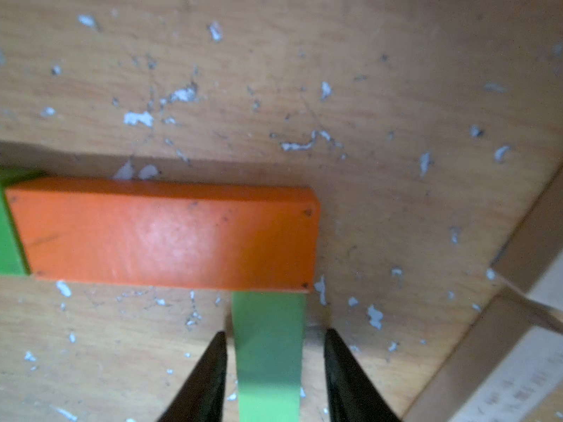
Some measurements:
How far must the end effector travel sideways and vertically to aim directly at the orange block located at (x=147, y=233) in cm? 3.7cm left and 5.1cm up
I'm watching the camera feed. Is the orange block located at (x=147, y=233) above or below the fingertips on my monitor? above
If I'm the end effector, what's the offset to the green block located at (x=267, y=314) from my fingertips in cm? 0.2cm left, 2.1cm up and 0.5cm back
